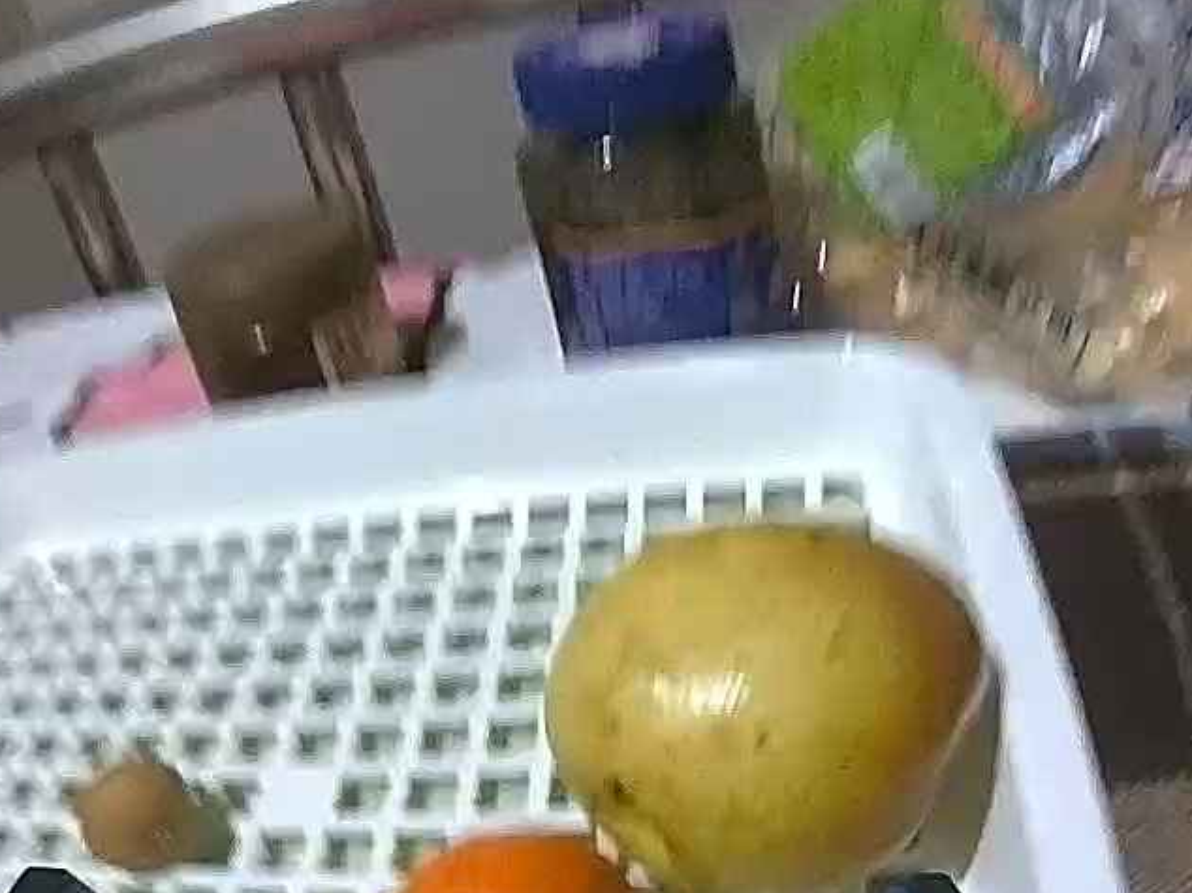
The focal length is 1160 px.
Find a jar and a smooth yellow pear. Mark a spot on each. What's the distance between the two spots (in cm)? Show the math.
Jar: pixel (634, 164), depth ≈ 29.1 cm
Smooth yellow pear: pixel (760, 698), depth ≈ 15.6 cm
Offset in the image plane ≈ 12.6 cm
Depth offset = 29.1 − 15.6 = 13.5 cm
Distance = √(offset in the image plane² + depth offset²) = √(12.6² + 13.5²) = 18.5 cm
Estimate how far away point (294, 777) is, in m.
0.26
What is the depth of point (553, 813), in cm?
23.0
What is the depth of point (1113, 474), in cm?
27.9
